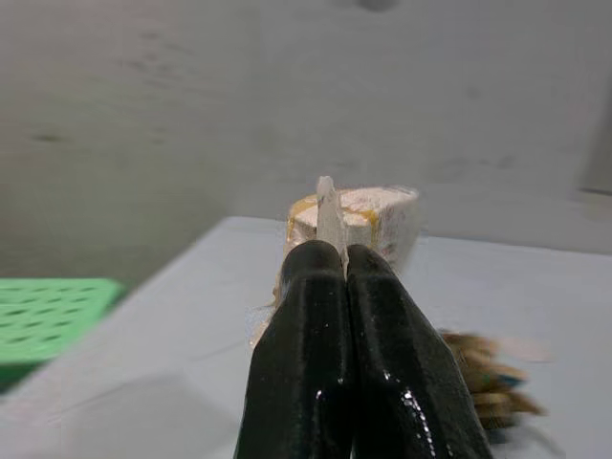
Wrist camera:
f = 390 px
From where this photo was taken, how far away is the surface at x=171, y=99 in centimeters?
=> Approx. 79.8cm
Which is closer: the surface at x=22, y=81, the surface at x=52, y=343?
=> The surface at x=52, y=343
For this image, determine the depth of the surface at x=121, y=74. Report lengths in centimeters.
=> Approx. 79.5cm
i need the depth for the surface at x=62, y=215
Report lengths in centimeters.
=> Approx. 85.4cm
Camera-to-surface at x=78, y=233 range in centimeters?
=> Approx. 86.1cm
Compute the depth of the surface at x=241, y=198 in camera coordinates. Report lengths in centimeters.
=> Approx. 82.8cm
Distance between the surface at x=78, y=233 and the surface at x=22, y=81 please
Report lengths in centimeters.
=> Approx. 33.7cm
